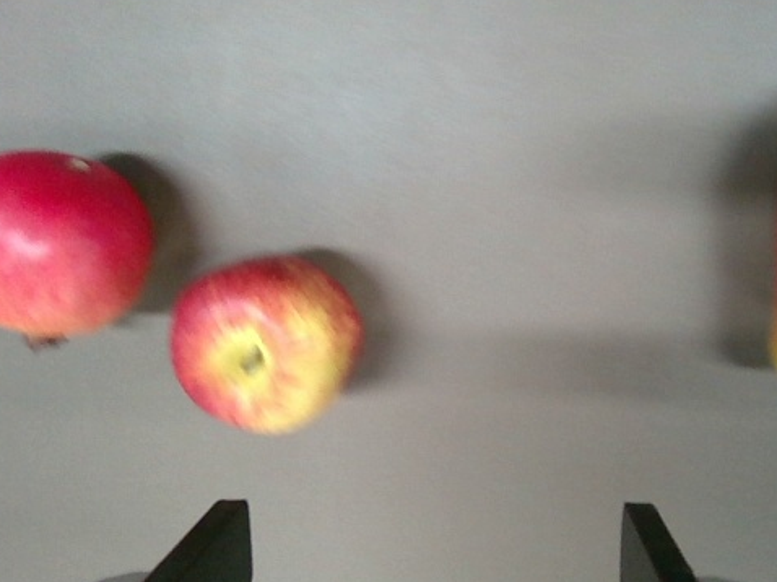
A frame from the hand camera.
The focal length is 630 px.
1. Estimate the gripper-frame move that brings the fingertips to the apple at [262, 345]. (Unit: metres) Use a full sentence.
Using the gripper's own axes, the move from the fingertips to the apple at [262, 345] is 0.073 metres to the left, 0.036 metres up and 0.085 metres forward.
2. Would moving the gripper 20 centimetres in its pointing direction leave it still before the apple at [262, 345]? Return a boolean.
false
